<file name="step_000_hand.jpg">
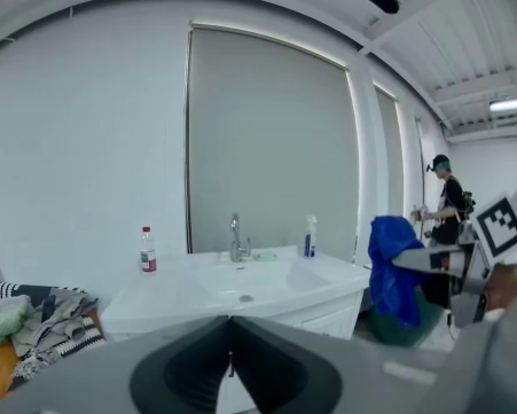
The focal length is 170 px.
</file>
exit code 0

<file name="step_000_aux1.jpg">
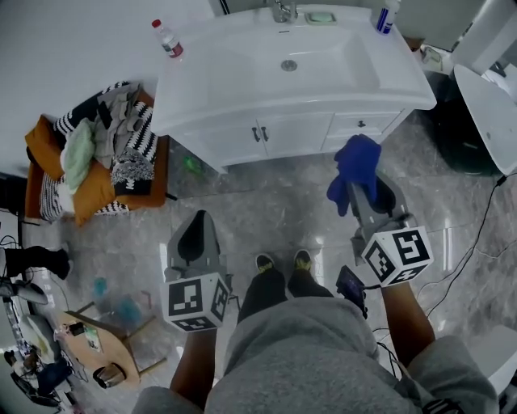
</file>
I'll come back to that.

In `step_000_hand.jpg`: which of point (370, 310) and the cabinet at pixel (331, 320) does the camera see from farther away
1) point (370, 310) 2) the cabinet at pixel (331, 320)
1
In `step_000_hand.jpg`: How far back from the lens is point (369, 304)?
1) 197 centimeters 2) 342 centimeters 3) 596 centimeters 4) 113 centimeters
4
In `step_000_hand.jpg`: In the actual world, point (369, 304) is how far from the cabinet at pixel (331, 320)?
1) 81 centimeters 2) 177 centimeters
1
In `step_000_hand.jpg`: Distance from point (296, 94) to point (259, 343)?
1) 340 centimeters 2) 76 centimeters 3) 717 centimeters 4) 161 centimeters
4
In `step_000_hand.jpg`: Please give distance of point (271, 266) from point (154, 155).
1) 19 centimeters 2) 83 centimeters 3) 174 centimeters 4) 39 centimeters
2
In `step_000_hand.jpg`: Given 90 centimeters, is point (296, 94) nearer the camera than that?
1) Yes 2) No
2
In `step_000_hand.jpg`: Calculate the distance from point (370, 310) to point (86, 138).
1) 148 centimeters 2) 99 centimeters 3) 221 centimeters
3
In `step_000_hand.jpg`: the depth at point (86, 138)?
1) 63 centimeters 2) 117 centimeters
1
